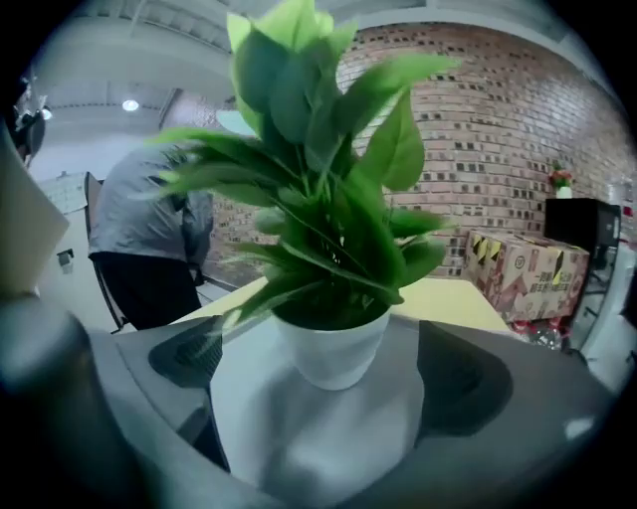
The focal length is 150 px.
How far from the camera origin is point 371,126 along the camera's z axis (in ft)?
2.415
